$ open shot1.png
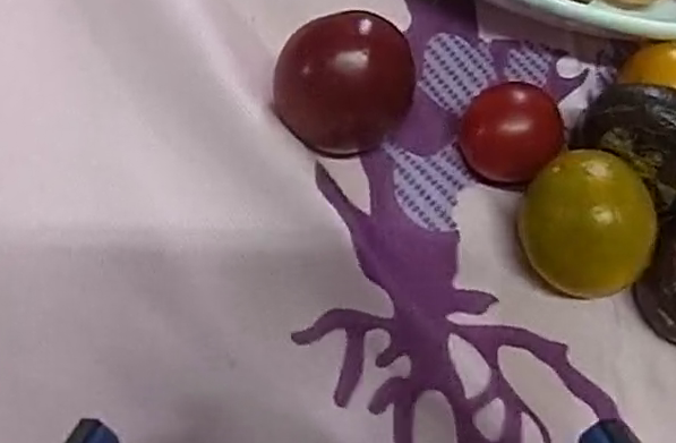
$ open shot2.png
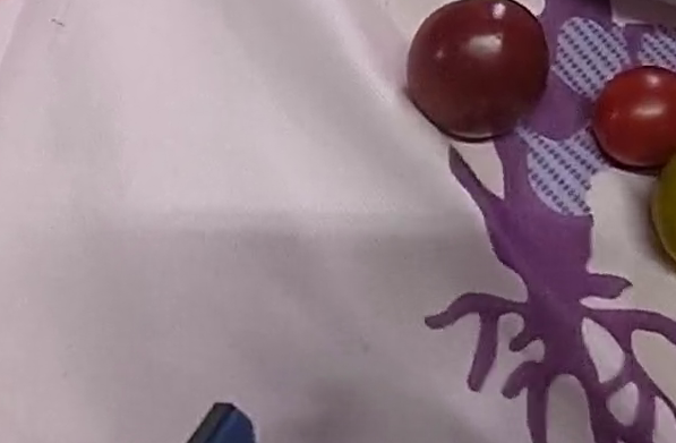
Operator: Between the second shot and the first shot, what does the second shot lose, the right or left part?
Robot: Right
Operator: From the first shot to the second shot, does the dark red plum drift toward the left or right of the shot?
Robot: Right
